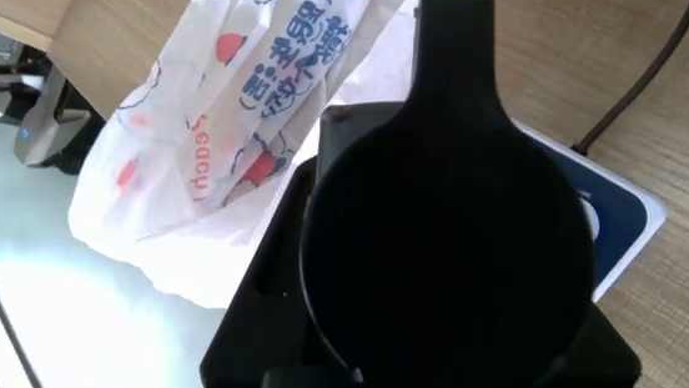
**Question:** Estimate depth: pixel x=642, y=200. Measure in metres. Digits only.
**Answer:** 0.156

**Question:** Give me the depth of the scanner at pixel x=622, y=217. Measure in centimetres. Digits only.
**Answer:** 16.0

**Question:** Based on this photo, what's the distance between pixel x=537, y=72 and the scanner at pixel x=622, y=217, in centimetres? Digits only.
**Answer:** 11.7

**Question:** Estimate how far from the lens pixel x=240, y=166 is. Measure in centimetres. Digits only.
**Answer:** 33.5

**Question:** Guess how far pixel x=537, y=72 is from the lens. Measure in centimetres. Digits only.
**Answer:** 24.2

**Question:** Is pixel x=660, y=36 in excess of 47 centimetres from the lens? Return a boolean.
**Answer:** false

